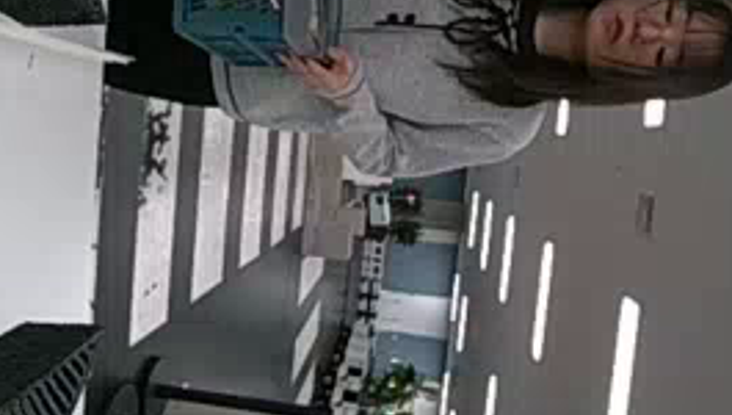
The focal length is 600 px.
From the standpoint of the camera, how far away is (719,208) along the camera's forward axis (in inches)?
126.21

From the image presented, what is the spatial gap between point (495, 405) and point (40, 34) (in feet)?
28.339

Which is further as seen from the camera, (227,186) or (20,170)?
(227,186)

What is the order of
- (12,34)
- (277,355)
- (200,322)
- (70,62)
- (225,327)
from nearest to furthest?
(12,34) < (70,62) < (200,322) < (225,327) < (277,355)

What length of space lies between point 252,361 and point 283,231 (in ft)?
4.015

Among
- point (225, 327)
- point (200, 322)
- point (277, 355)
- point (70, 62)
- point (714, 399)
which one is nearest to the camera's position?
point (70, 62)

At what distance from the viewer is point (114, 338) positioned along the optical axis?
242.8 cm

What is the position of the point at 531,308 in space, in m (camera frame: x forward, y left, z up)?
(7.080, -1.870, -1.142)

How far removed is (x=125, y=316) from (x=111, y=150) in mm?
741

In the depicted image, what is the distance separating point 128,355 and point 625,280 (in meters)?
3.367

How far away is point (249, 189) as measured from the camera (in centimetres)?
430.0

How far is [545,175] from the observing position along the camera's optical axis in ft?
23.275

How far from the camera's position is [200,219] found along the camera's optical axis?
3298 mm

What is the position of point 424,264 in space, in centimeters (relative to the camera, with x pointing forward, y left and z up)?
(1374.6, -127.2, -126.1)

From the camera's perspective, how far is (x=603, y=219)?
4.963m

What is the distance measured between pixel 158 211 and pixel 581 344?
3.852 metres

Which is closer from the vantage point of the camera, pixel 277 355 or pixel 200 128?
pixel 200 128

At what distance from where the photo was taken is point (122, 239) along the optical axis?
7.853 feet

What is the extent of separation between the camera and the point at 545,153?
7186 mm

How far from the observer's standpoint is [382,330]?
13767 millimetres

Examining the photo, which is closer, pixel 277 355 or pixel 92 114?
pixel 92 114

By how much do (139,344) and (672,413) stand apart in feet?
9.460

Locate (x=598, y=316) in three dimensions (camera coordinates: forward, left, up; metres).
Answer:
(4.851, -1.785, -0.841)
